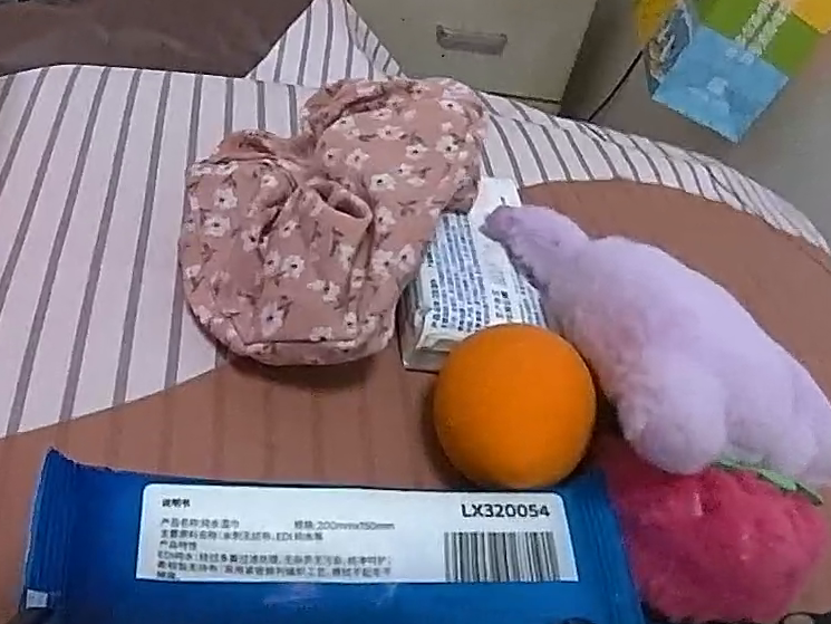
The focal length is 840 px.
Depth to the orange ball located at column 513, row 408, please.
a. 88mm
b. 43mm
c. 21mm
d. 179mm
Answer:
d.
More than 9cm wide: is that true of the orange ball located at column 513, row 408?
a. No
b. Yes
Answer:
a.
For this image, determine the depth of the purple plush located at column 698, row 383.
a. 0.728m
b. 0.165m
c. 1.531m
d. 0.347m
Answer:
b.
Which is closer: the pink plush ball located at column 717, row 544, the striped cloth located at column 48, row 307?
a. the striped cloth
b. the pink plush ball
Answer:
b.
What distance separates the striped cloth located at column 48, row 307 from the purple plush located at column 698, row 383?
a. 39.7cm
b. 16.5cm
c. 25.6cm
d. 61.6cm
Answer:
b.
